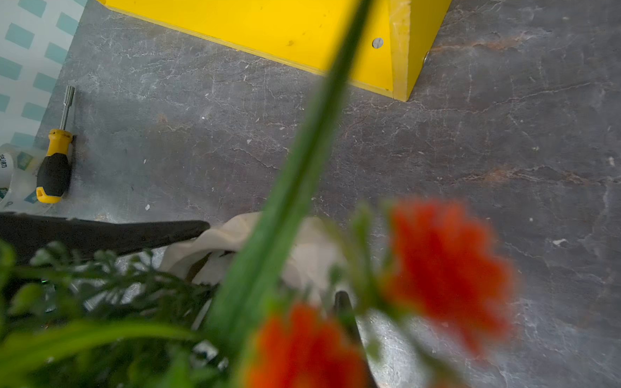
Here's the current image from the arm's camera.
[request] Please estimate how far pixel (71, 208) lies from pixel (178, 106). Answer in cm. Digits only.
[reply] 24.4
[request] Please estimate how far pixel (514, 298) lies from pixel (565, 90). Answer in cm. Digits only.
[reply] 14.5
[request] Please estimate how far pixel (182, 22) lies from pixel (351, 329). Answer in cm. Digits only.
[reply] 39.3
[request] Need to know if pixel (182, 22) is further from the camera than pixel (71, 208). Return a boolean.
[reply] false
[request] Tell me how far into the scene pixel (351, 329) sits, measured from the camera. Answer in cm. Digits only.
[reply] 7.9
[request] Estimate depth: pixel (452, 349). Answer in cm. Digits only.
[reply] 17.9
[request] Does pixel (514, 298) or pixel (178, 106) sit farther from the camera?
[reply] pixel (178, 106)
